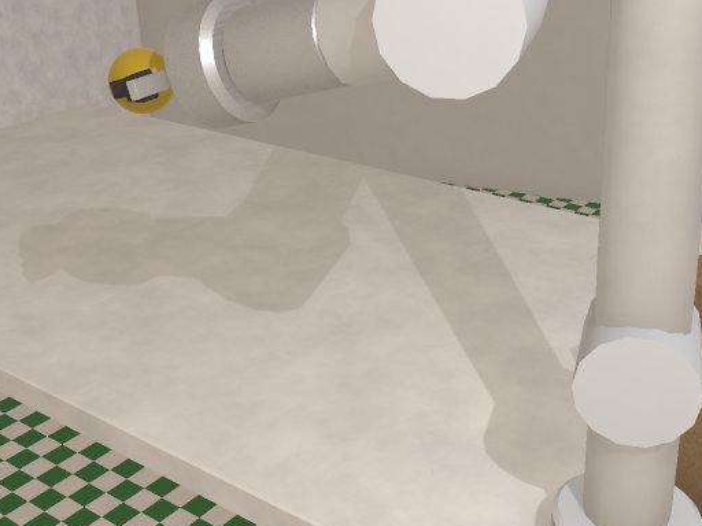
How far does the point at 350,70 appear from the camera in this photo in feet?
1.63

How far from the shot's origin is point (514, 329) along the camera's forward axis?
2.990ft

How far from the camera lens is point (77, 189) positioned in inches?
51.12

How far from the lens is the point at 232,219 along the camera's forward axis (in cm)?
118.3

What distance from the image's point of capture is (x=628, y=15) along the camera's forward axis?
0.48 metres

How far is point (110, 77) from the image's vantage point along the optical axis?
23.19 inches

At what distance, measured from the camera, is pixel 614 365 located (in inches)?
21.27

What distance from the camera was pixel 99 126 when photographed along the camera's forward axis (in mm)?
1553

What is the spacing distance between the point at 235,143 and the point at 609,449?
972mm

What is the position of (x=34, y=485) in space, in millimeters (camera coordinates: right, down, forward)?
(-667, 470, 2135)

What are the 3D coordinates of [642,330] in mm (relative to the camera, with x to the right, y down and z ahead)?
(160, 37, 537)

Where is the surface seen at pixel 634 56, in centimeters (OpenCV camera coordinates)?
(14.1, -10.3, 48.3)

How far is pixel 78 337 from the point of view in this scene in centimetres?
93.5
